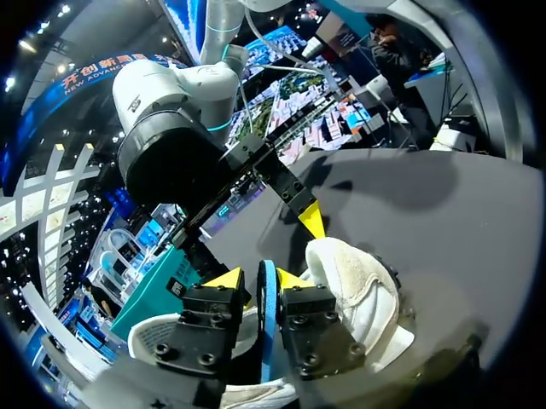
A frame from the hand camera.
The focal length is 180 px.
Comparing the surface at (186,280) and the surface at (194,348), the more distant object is the surface at (186,280).
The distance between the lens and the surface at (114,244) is 387.7 cm.
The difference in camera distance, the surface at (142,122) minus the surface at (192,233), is -7.5 cm.
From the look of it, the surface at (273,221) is 49.4 cm from the camera.
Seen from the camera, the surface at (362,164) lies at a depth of 36.8 cm.
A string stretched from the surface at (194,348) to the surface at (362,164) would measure 42.9 cm.
